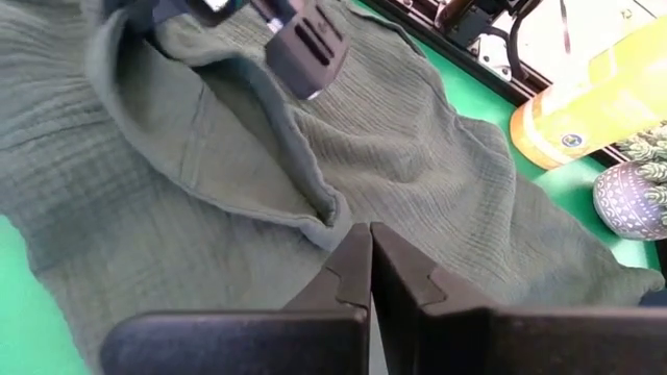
Question: Using depth, how far is pixel (516, 295) from pixel (178, 106) (inches)? Digits only.
Answer: 11.5

Question: Say whether pixel (178, 106) sits closer to the lens than pixel (642, 84) does. (Y/N)
Answer: Y

Question: Check which of pixel (123, 253) and pixel (452, 145) is farther from the camera.
Answer: pixel (452, 145)

